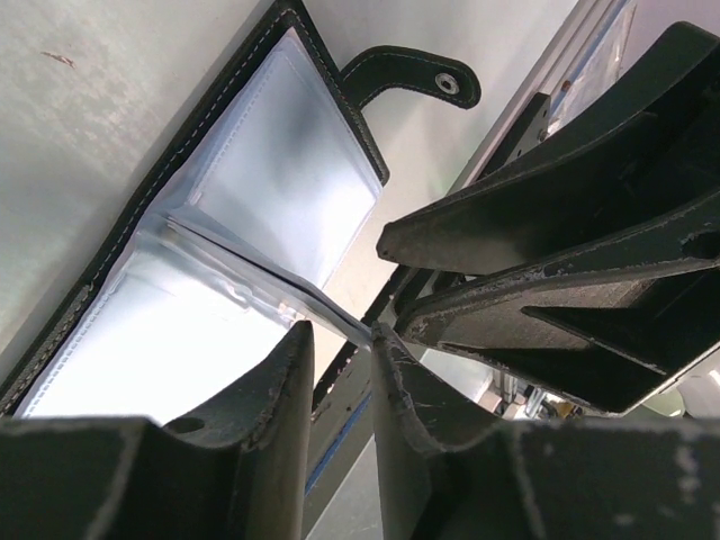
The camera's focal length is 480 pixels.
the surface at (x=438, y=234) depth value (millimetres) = 173
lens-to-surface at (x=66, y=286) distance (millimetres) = 126
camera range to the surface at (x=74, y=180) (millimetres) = 115
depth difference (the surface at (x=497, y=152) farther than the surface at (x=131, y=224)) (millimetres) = 204
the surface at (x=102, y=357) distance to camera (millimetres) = 140
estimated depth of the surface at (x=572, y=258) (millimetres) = 135
